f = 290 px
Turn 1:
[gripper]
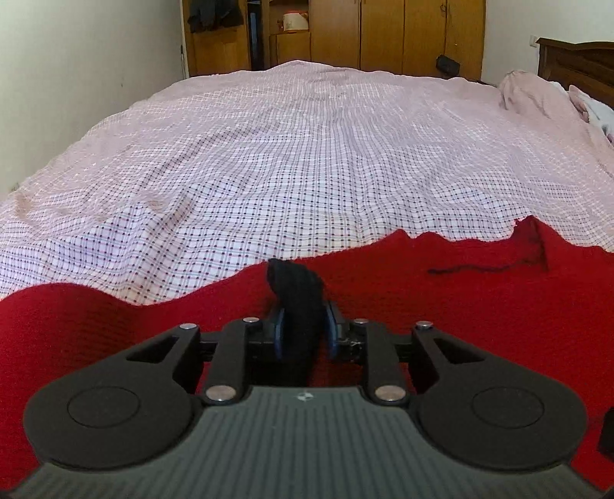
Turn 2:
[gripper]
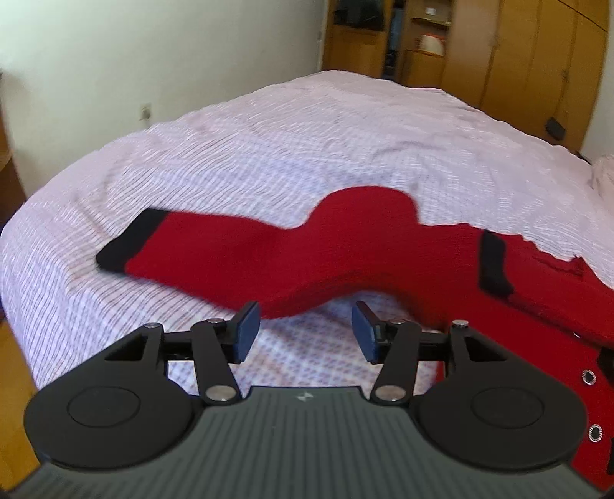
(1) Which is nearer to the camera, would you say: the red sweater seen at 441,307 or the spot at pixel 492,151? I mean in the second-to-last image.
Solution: The red sweater seen at 441,307.
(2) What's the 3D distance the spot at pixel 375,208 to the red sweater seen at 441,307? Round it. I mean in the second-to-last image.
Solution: 5 in.
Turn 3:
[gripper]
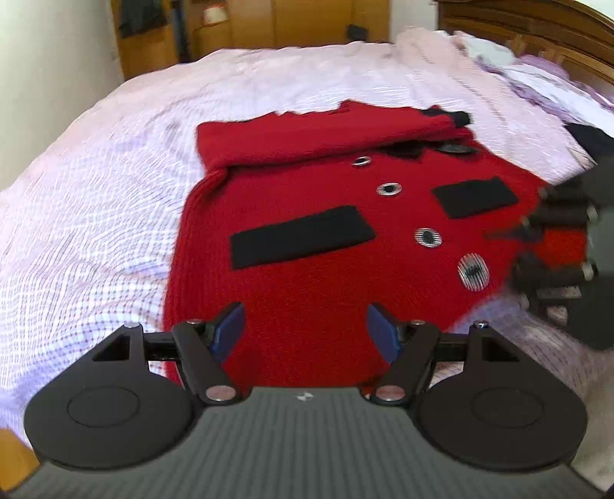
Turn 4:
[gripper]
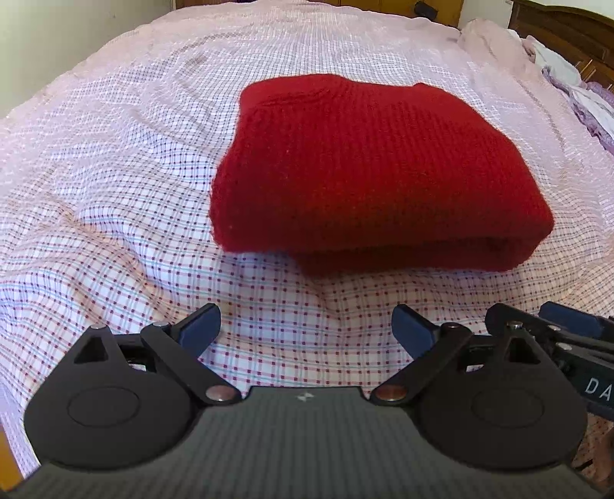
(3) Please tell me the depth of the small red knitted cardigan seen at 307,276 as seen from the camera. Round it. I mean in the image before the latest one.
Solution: 8 in.
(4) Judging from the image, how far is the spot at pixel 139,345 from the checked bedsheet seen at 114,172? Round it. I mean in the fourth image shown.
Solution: 8 in.
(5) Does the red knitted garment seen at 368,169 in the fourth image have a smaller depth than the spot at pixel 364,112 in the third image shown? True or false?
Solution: True.
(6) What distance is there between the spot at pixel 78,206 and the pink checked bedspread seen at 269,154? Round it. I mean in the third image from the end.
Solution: 11 in.
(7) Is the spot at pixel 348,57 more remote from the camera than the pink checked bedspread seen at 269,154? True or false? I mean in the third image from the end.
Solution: True.
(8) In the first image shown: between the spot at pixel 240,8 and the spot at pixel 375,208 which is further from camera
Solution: The spot at pixel 240,8.
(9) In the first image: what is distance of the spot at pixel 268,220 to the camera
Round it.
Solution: 9 in.
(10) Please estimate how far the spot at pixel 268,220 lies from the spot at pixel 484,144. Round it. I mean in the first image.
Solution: 15 in.
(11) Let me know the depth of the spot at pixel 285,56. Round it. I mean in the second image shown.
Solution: 84 in.
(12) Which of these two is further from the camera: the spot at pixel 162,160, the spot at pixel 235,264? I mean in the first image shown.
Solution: The spot at pixel 162,160.
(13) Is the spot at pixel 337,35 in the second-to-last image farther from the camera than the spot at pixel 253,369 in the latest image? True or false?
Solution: True.
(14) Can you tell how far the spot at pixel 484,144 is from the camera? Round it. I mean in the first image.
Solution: 15 in.
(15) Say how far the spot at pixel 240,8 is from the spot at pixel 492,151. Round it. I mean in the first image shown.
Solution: 101 in.
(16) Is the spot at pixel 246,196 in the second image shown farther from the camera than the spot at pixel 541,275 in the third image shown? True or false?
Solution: True.
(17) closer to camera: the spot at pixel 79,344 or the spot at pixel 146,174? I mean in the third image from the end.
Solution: The spot at pixel 79,344.
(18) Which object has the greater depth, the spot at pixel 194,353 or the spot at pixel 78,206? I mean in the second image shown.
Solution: The spot at pixel 78,206.
